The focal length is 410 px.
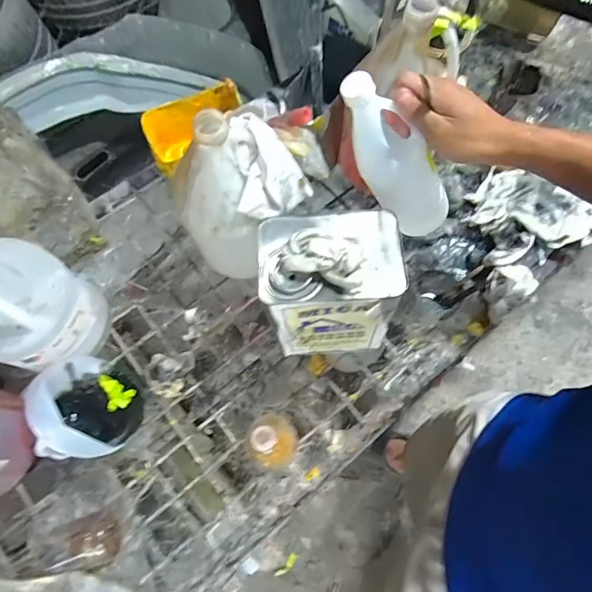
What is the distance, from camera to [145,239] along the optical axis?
2.373ft

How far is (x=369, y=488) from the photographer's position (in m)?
1.23

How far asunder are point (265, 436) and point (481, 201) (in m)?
0.51

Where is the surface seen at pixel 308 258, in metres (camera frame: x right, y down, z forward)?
(0.013, -0.039, 0.428)

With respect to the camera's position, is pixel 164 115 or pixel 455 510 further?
pixel 164 115

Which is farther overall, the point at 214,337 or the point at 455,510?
the point at 214,337

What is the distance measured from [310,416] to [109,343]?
345 mm

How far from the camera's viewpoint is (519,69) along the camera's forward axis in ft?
2.44

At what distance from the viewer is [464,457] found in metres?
0.53

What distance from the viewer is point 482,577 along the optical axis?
16.99 inches

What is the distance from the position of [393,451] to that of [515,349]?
52.7cm

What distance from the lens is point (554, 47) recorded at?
2.769 ft

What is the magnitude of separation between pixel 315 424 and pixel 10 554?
0.45 meters

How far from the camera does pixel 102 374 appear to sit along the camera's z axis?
61.7 cm

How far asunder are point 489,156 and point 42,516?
731mm

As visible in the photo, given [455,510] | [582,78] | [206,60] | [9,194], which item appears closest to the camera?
[455,510]

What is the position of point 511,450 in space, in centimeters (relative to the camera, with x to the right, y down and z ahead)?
(23.2, 16.7, 44.6)

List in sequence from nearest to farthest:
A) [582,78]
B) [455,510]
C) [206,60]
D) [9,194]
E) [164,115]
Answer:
[455,510]
[9,194]
[164,115]
[582,78]
[206,60]

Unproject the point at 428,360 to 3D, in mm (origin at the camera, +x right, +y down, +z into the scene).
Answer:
(203, 100, 636)

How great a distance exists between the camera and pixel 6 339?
487 millimetres

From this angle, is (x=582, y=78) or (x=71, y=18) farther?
(x=71, y=18)

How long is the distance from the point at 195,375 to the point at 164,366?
5.1cm

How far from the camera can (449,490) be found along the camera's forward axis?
1.689 ft
